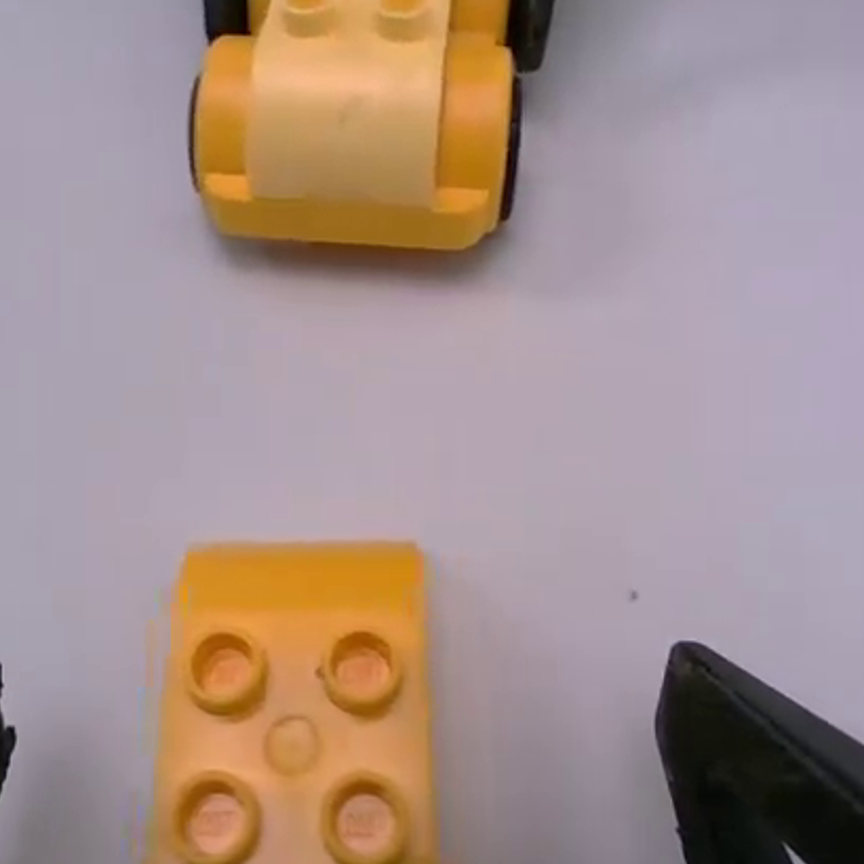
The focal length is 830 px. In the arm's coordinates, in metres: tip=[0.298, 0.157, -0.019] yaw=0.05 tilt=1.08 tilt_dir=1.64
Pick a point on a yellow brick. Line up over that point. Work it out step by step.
Yellow brick: at (291, 747)
Where the gripper would land: (330, 696)
Gap right in the image ≈ -0.004 m
Gap up in the image ≈ -0.005 m
Image right, in the arm's axes = (cos(yaw), sin(yaw)) = (cos(0.05), sin(0.05)) = (0.999, 0.050)
Image up, in the arm's axes = (-sin(yaw), cos(yaw)) = (-0.050, 0.999)
Move = gap right · image right + gap up · image up = -0.004 · (0.999, 0.050) + (-0.005) · (-0.050, 0.999) = (-0.004, -0.005) m
Target = tip + move = (0.298, 0.157) + (-0.004, -0.005) = (0.294, 0.152) m
Distance to move = √((-0.004)² + (-0.005)²) = 0.006 m
Lined up to begin with (within 0.02 m)? 0.006 < 0.02, so yes
